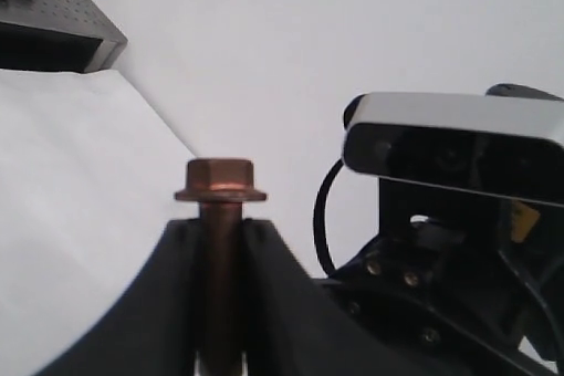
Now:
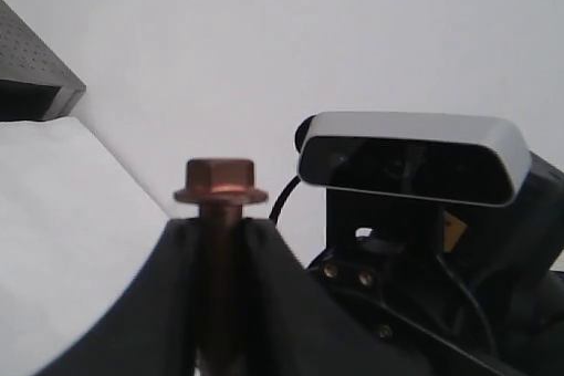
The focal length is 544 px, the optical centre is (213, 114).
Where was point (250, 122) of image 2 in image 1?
[293, 78]
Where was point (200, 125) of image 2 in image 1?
[242, 81]
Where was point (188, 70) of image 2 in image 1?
[231, 24]
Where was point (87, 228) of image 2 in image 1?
[129, 179]
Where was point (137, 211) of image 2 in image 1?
[177, 165]
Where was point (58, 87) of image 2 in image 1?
[100, 39]
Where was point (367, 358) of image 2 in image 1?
on the gripper
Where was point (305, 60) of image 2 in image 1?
[354, 14]
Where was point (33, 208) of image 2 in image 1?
[77, 157]
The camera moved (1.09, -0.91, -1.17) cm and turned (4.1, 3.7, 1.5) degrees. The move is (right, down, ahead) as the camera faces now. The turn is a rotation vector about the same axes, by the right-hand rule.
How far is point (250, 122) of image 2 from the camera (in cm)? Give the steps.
Match in image 1: (293, 78)
Lens distortion: small
Without the rotation = (293, 78) rotated by (-4.1, -3.7, -1.5) degrees = (257, 116)
Disparity in x = 257 - 250 = 7 px, too small to triangulate
Depth by eye ≈ 86.4 cm
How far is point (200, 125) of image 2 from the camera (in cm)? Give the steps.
Match in image 1: (242, 81)
Lens distortion: small
Without the rotation = (242, 81) rotated by (-4.1, -3.7, -1.5) degrees = (206, 120)
Disparity in x = 206 - 200 = 6 px, too small to triangulate
Depth by eye ≈ 89.8 cm
